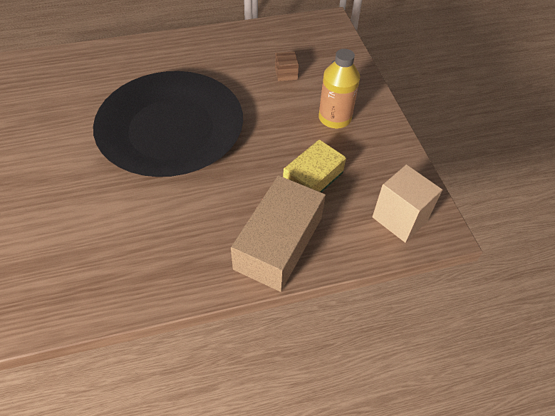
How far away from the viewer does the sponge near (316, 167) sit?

78.3 centimetres.

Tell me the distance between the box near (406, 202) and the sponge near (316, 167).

15.8 centimetres.

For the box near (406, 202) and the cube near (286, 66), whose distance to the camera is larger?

The cube.

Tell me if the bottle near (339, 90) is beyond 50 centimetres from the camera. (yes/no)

Yes.

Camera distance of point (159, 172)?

79.6 centimetres.

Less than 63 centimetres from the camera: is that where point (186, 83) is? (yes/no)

No.

